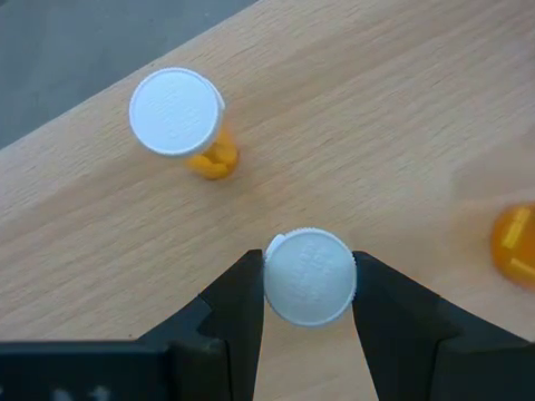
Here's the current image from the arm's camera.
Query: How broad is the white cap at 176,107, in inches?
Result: 1.0 inches.
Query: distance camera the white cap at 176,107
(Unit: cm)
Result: 10.1 centimetres.
